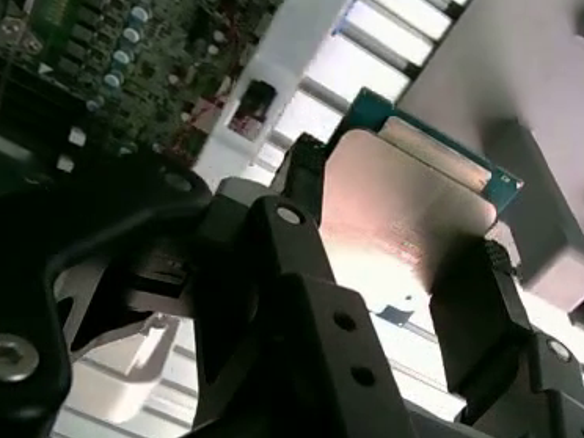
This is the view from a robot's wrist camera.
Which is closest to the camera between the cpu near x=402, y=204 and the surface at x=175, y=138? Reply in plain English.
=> The nearer one is the cpu near x=402, y=204.
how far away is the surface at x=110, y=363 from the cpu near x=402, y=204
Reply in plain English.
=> Around 176 mm.
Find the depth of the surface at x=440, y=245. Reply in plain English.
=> Depth: 147 mm.
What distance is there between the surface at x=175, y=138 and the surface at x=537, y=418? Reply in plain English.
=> About 313 mm apart.
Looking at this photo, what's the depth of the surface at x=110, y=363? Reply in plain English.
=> Approximately 270 mm.
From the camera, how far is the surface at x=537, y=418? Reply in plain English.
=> Around 93 mm.
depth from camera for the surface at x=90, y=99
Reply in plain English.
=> It's 365 mm away.
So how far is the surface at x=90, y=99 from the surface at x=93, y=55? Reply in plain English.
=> Looks like 25 mm.
